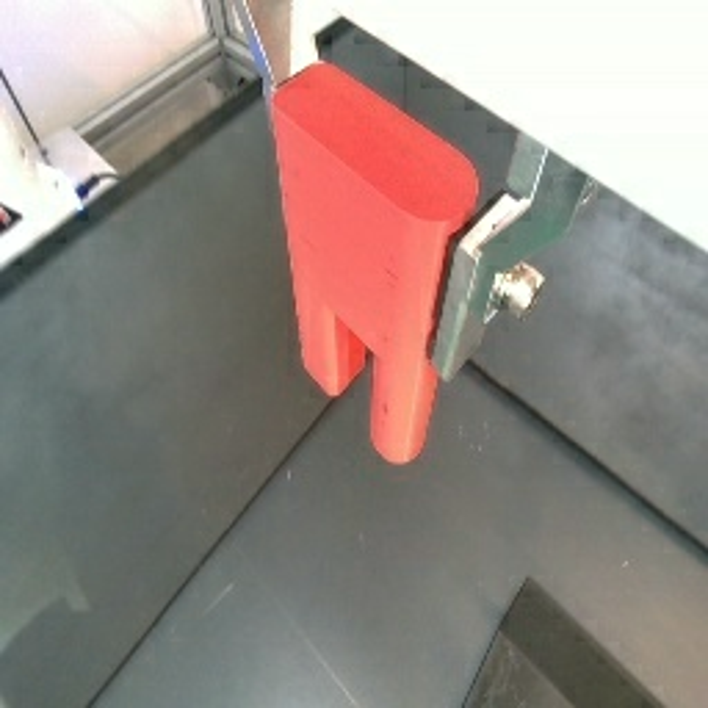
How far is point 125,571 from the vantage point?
331 mm

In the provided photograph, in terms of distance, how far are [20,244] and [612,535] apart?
1.889 feet

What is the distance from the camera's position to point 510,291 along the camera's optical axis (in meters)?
0.109

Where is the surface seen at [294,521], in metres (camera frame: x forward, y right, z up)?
(0.383, -0.045, -0.109)

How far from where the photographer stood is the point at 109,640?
326 mm

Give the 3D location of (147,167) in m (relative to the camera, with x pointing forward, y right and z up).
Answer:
(0.339, -0.156, 0.112)

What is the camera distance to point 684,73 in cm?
5.5

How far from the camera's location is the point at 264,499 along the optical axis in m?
0.393

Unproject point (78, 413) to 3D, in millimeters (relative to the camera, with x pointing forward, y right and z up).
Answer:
(313, -195, -31)

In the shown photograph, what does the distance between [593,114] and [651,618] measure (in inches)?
15.13

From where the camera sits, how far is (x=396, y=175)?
0.372 ft

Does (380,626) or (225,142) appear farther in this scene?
(225,142)

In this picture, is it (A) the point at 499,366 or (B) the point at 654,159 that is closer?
(B) the point at 654,159

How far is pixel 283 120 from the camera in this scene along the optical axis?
12.8 centimetres

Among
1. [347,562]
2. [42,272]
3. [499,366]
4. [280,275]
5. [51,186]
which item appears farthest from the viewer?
[51,186]

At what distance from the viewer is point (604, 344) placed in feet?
1.243

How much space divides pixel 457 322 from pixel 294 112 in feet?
0.216

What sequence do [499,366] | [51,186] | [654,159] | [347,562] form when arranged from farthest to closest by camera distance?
[51,186] → [499,366] → [347,562] → [654,159]

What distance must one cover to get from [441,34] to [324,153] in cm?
4.8

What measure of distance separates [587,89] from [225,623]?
36.8 cm

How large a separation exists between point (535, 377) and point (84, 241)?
390mm

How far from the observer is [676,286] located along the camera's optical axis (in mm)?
353

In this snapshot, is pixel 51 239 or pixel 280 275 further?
pixel 280 275
